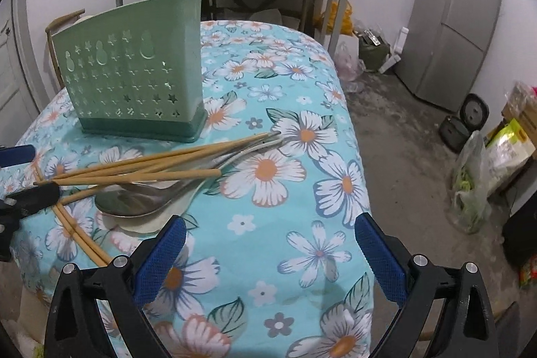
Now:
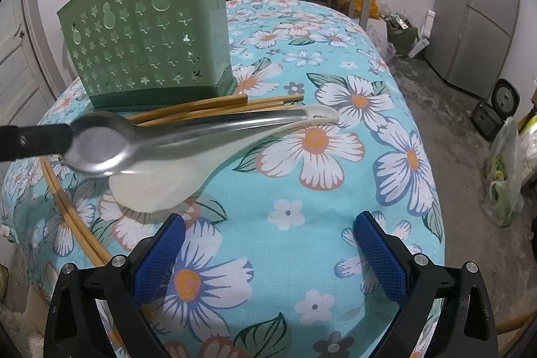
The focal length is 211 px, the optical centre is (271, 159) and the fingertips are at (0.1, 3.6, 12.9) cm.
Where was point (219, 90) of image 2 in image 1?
[192, 125]
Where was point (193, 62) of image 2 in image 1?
[173, 103]
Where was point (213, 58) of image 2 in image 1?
[189, 98]
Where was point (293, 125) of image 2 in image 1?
[250, 157]
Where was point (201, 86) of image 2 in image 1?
[178, 121]
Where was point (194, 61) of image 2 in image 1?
[174, 102]
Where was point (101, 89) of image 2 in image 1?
[90, 114]
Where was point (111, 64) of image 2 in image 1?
[101, 94]
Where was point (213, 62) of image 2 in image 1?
[189, 102]
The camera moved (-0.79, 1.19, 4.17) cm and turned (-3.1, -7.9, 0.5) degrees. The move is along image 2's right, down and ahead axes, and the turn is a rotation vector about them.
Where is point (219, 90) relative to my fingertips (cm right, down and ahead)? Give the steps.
Same point in image 1: (192, 125)
Lens distortion: too large to triangulate
Estimated depth: about 15.9 cm
Right of the camera: about -4.2 cm
Down from the camera: about -5.6 cm
Offset = (right, down, depth) - fingertips = (-4.2, -5.6, 15.9) - (0.1, 3.6, 12.9) = (-4.3, -9.2, 3.0) cm
Between the fingers? no
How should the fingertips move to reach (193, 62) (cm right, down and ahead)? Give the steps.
Same point in image 1: (173, 103)
Lens distortion: too large to triangulate
Estimated depth: about 13.8 cm
Right of the camera: about -5.8 cm
Down from the camera: about -7.3 cm
Offset = (right, down, depth) - fingertips = (-5.8, -7.3, 13.8) - (0.1, 3.6, 12.9) = (-5.9, -10.9, 0.9) cm
Between the fingers? no
